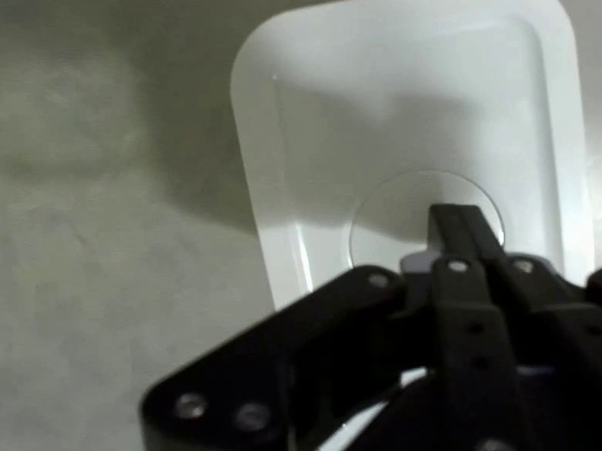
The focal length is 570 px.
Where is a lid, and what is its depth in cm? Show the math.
Location: (397, 100)
Endpoints: (242, 158), (583, 125)
Apparent span = √((583 − 242)² + (158 − 125)²) = 343 px
True span ≈ 10.8 cm
Distance = focal length × true span / apparent span = 570 × 10.8 / 343 = 17.9 cm
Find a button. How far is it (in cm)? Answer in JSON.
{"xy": [393, 214], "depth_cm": 18.4}
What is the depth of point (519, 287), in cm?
11.9
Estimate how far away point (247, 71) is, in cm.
17.2
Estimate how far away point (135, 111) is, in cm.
33.4
